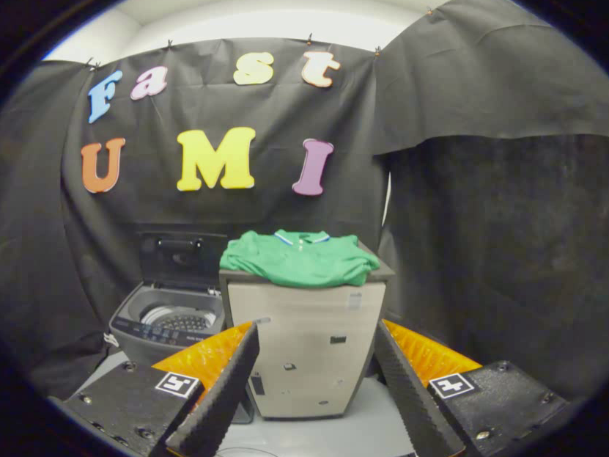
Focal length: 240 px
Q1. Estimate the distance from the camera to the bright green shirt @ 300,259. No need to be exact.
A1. 51cm

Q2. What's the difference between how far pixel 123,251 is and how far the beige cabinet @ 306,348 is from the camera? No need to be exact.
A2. 45cm

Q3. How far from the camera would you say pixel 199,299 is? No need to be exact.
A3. 73cm

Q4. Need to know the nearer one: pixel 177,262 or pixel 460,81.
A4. Pixel 460,81

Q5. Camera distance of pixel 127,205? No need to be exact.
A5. 93cm

